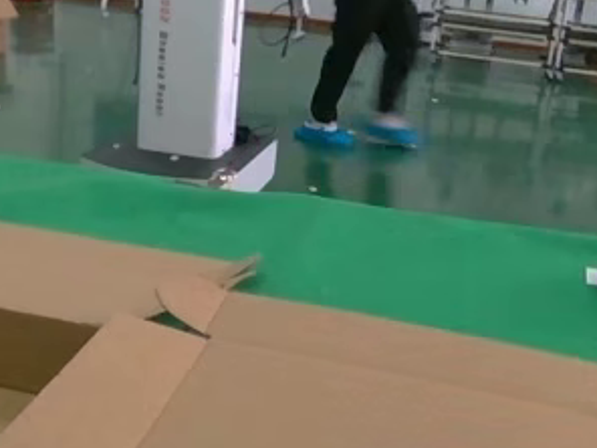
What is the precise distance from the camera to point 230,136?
2714 millimetres

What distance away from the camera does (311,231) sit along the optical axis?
29.25 inches

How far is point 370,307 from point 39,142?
317.9cm

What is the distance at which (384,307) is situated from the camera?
612 mm

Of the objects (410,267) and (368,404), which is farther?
(410,267)

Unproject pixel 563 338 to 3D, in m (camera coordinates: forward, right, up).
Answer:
(0.589, 0.198, -0.085)

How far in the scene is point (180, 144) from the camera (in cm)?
260.6

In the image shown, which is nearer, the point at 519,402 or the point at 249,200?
the point at 519,402

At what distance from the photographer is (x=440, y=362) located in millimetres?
437

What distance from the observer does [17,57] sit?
5079mm

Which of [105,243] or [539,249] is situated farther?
[539,249]

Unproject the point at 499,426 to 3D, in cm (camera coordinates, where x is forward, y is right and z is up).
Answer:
(39.0, 9.9, -9.9)

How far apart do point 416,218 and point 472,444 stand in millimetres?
431

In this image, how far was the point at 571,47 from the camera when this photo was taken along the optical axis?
578.3cm

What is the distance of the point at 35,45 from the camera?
5.457m

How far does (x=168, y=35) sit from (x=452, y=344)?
87.16 inches

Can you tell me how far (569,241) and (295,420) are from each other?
18.90 inches

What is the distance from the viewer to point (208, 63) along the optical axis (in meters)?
2.506

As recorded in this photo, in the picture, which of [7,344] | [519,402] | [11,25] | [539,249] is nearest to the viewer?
[519,402]

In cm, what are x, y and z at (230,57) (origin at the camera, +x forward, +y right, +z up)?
(256.0, -21.9, 54.3)

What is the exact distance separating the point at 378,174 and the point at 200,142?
1054 millimetres

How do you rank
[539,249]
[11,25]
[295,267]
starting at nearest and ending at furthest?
[295,267], [539,249], [11,25]

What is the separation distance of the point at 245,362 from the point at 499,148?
3695 mm
